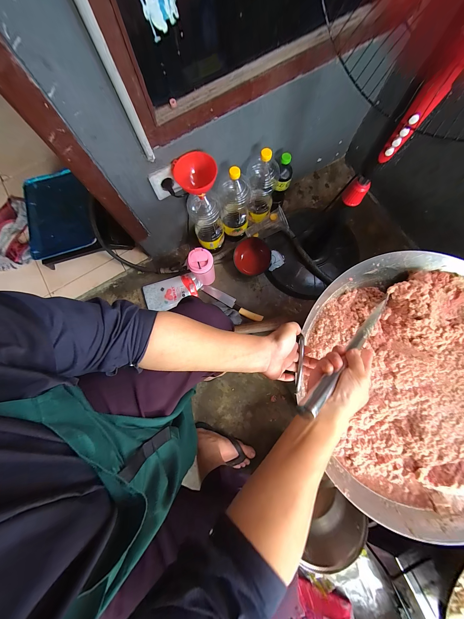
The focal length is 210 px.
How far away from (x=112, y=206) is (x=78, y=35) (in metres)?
0.30

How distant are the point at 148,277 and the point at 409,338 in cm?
86.9

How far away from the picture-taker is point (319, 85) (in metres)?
0.53

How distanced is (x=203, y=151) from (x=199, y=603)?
0.74 m

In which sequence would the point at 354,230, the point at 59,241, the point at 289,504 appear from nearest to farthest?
the point at 289,504
the point at 59,241
the point at 354,230

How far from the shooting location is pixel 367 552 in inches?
26.14

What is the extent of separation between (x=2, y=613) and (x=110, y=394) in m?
0.24

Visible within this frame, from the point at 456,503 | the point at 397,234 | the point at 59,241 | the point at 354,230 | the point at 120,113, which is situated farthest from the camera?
the point at 354,230

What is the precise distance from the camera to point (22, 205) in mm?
882

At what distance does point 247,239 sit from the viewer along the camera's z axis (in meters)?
0.78

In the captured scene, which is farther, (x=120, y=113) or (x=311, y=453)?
(x=120, y=113)

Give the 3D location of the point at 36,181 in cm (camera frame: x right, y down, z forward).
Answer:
(-72.3, -47.1, 76.4)

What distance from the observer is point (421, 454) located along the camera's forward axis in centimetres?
45.5

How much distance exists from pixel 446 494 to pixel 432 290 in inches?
17.65

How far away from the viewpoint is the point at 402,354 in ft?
1.54

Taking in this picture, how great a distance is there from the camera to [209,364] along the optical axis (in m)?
0.31

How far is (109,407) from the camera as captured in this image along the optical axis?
0.34 metres

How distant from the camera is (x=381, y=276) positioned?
552 millimetres

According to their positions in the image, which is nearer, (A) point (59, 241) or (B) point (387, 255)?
(B) point (387, 255)

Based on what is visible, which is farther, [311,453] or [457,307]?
[457,307]

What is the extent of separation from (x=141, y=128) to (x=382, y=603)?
56.82 inches

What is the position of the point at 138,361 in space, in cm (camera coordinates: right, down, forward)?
(-13.3, 7.4, 29.6)

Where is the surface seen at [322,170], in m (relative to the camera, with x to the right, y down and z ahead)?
(0.401, -0.613, 0.912)
